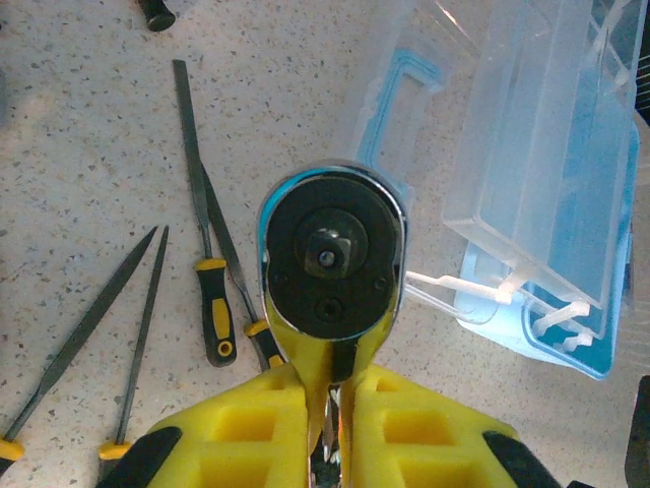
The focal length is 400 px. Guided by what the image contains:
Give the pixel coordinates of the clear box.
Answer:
(548, 183)

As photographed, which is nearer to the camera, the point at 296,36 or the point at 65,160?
the point at 65,160

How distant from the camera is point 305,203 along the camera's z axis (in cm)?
7.1

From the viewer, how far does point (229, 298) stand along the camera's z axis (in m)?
0.235

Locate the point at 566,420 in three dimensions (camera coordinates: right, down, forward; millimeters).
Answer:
(275, 201, 446)

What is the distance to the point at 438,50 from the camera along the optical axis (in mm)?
348

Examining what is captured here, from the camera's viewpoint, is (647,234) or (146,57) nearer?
(146,57)

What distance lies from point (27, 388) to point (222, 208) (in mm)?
129

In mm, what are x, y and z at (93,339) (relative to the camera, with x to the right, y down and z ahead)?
(-116, 48, 197)

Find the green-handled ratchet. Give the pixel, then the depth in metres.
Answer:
(330, 249), 0.072 metres

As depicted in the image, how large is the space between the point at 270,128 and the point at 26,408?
19.5cm

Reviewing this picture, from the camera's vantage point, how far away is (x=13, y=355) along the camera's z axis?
179mm

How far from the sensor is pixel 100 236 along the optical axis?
0.200 meters

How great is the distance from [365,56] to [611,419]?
546 mm

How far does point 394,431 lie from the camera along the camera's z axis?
0.070 meters

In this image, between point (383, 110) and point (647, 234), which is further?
point (647, 234)

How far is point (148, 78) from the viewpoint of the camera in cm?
21.6

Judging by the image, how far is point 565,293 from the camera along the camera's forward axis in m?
0.217

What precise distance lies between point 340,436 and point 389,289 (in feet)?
0.110
